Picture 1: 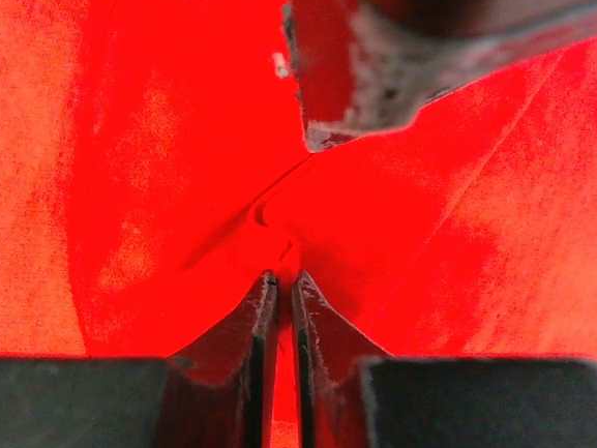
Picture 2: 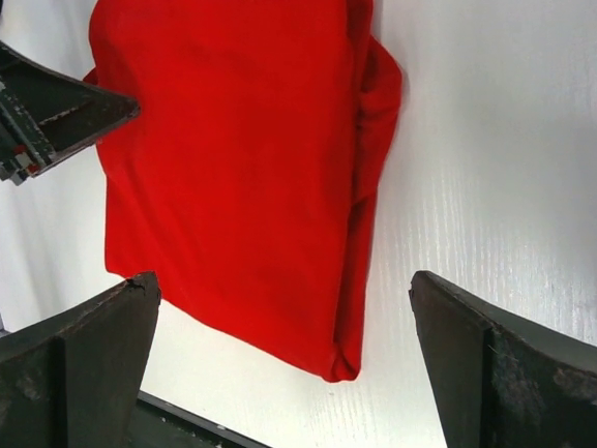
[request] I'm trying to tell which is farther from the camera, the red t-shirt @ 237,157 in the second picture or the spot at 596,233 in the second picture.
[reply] the red t-shirt @ 237,157 in the second picture
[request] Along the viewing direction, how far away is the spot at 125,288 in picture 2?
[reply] 12 cm
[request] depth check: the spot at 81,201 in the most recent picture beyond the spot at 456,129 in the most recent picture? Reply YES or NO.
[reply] YES
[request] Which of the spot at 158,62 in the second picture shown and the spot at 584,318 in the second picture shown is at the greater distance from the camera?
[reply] the spot at 158,62 in the second picture shown
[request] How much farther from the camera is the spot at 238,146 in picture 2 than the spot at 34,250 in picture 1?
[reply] 17 cm
